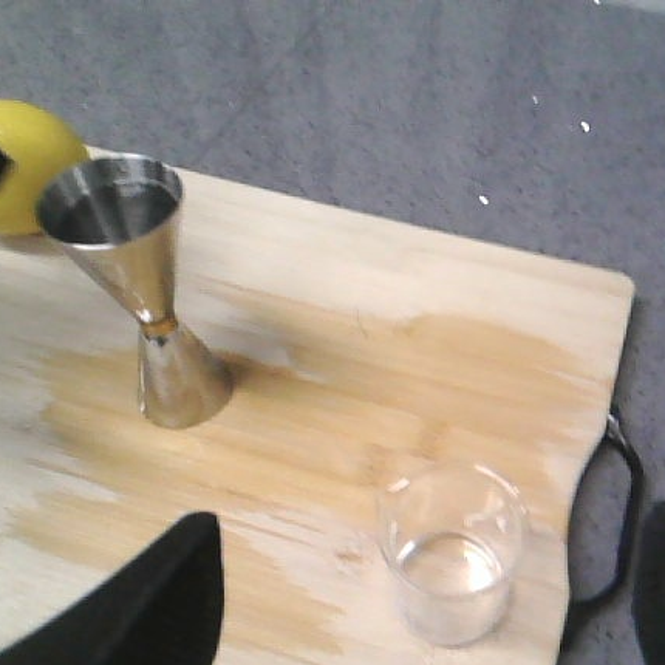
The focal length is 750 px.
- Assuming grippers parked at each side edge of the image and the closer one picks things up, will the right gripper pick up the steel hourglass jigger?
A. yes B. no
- B
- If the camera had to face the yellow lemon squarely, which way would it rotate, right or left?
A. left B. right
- A
